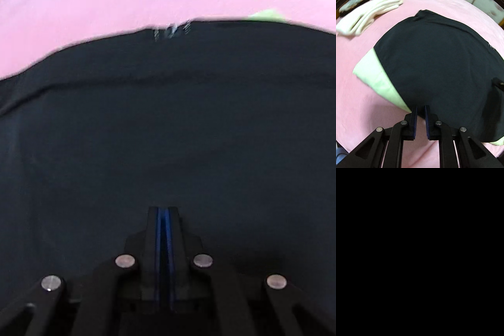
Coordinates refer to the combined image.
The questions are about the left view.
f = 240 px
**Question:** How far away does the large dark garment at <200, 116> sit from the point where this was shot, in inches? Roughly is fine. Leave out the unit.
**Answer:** 6

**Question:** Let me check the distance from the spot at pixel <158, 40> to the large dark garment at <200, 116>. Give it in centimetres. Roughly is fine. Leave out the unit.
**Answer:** 8

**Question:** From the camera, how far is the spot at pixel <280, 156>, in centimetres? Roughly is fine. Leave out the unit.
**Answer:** 13

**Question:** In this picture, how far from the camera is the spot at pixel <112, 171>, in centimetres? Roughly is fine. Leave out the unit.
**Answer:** 16

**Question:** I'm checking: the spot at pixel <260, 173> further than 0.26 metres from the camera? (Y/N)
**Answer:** N

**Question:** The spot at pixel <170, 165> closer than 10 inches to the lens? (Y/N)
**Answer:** Y

